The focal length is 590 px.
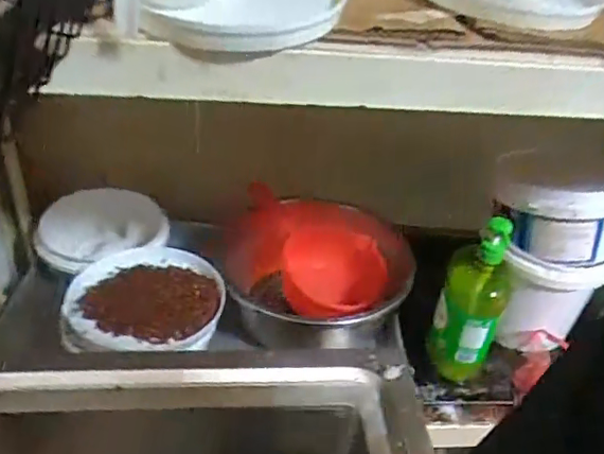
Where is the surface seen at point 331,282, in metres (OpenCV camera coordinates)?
(0.052, 0.100, 1.071)

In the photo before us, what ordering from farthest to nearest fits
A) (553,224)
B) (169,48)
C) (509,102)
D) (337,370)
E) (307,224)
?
(307,224) → (553,224) → (337,370) → (509,102) → (169,48)

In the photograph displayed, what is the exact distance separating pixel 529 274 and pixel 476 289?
0.307 ft

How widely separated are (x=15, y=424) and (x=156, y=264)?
0.294m

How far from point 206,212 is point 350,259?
265 mm

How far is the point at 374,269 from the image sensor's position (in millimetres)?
1068

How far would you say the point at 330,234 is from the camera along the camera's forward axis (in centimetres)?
99.9

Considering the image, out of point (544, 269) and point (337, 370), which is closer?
point (337, 370)

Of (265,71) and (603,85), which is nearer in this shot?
(265,71)

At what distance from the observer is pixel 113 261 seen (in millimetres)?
913

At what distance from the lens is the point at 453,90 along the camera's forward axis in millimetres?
532

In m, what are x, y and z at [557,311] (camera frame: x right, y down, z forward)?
(0.415, 0.137, 0.965)

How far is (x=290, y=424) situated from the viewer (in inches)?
28.48

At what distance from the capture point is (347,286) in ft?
3.540

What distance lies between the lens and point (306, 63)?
517 mm

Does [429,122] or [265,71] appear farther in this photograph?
[429,122]

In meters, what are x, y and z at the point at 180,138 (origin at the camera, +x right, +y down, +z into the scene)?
(-0.144, -0.105, 0.708)

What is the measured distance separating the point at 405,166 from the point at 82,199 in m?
0.588

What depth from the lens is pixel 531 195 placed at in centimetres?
83.9

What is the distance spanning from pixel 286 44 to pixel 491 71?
0.190m

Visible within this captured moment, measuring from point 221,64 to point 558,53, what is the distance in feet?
1.049

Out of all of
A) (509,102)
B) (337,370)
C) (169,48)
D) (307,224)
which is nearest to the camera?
(169,48)

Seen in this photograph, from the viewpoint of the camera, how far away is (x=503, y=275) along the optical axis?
0.843 meters
